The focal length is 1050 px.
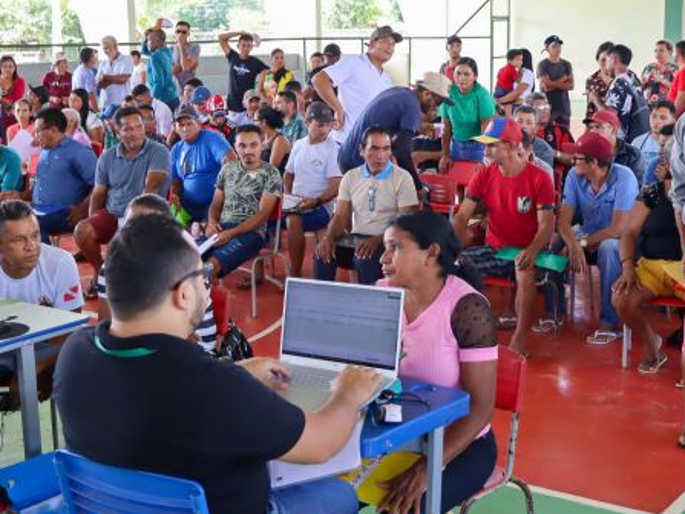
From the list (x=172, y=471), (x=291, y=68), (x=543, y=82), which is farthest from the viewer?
(x=291, y=68)

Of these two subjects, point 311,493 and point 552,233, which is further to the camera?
point 552,233

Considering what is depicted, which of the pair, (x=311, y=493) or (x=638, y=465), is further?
(x=638, y=465)

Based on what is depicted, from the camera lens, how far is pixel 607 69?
36.0ft

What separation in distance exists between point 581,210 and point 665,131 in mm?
1444

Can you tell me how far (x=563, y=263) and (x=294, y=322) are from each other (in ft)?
9.80

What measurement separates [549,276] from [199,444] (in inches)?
165

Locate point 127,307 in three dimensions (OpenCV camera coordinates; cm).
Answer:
(-44, 10, 215)

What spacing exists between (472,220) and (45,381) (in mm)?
2778

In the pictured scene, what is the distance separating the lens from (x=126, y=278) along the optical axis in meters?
2.15

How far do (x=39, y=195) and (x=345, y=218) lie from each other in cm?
237

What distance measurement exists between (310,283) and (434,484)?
2.14 feet

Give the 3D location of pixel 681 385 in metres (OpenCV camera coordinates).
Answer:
(1.64, 0.62, 5.14)

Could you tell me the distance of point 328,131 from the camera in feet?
22.9

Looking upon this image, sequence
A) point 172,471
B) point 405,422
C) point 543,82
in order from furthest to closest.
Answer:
1. point 543,82
2. point 405,422
3. point 172,471

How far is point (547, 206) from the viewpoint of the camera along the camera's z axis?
5548 millimetres

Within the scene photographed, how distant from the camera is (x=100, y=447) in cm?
221

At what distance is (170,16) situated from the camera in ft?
91.3

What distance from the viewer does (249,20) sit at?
99.1ft

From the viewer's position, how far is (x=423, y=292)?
3.08 m

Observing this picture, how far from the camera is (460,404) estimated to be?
2.83 metres

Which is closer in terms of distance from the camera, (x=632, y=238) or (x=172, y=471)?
(x=172, y=471)

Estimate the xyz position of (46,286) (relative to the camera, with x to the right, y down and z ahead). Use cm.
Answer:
(-120, 12, 422)
